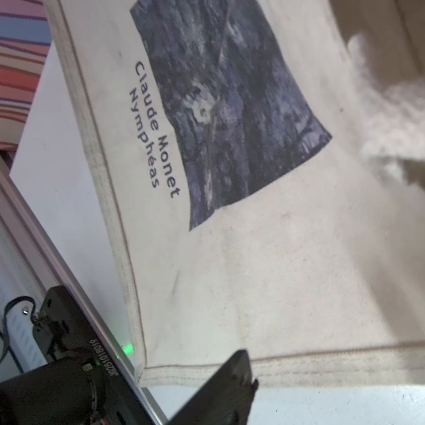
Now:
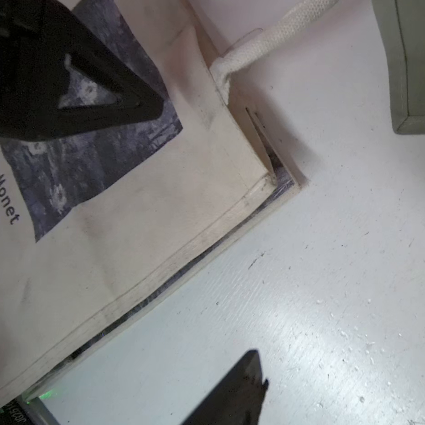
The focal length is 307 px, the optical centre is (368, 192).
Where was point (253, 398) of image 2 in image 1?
on the gripper
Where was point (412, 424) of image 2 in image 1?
out of view
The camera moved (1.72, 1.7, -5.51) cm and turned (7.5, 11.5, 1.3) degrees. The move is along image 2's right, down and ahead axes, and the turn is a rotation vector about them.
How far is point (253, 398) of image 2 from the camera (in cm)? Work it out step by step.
In image 1: it moves with the camera, so can't triangulate
Depth by eye ≈ 8.3 cm
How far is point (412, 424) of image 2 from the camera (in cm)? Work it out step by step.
In image 1: out of view, so can't triangulate
Depth by eye ≈ 21.8 cm
